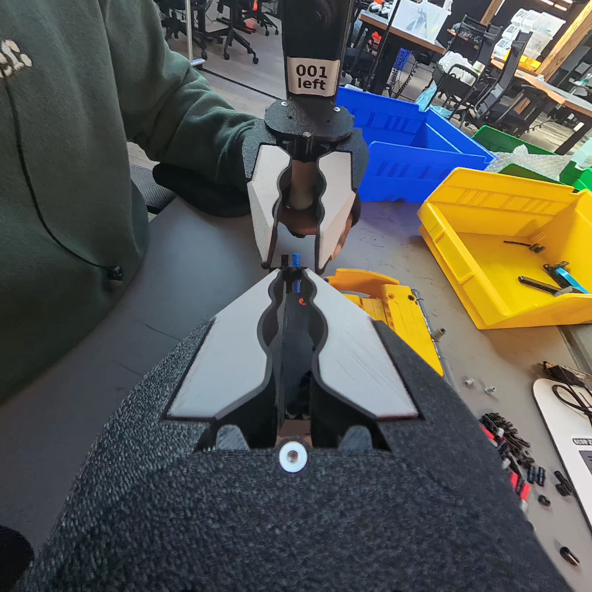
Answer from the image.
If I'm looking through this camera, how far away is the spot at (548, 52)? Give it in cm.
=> About 387.5 cm from the camera.
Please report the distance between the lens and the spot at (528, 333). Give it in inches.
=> It's about 13.6 in away.
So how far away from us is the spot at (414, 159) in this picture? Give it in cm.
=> Roughly 38.9 cm from the viewpoint.
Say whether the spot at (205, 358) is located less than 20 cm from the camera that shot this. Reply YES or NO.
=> YES.
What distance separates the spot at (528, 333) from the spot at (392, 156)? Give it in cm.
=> Estimated: 31.7 cm.
